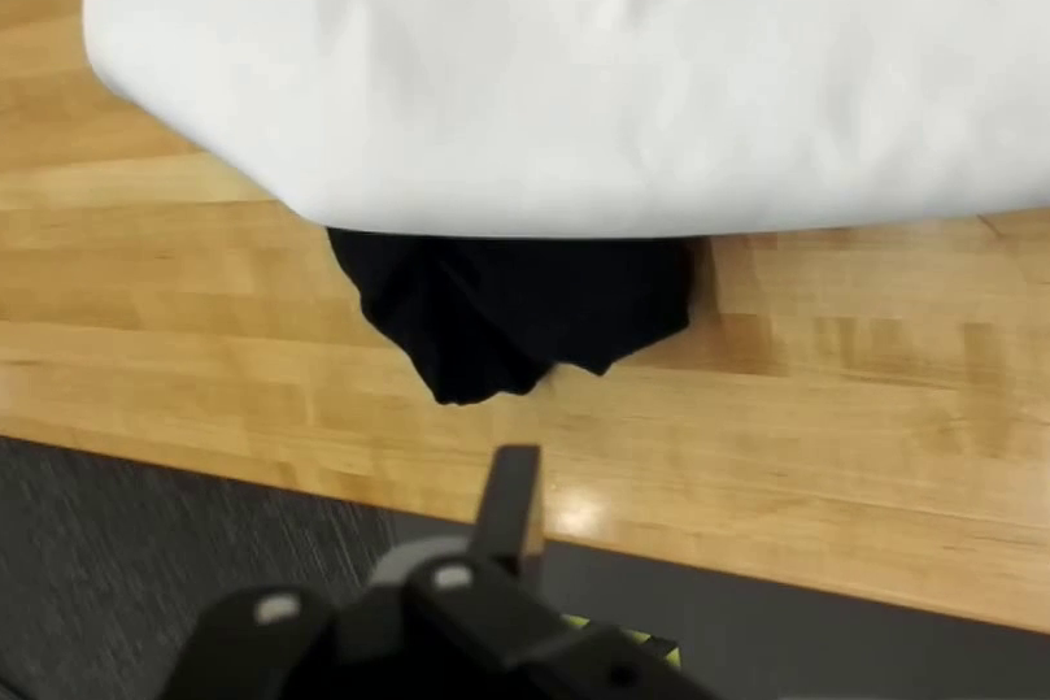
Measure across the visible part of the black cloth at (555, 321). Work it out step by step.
True size ≈ 13.6 cm
Edge pixels: (364, 316), (687, 325)
Apparent size = √((687 - 364)² + (325 - 316)²) = 323 px
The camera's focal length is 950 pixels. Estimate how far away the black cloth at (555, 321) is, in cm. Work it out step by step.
Distance from the camera = focal length · true size / apparent size = 950 · 13.6 / 323 = 40.0 cm
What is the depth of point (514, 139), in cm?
32.1
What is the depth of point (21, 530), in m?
2.97
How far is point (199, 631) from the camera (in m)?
0.10
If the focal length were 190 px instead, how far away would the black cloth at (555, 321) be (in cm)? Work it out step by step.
Distance from the camera = focal length · true size / apparent size = 190 · 13.6 / 323 = 8.0 cm
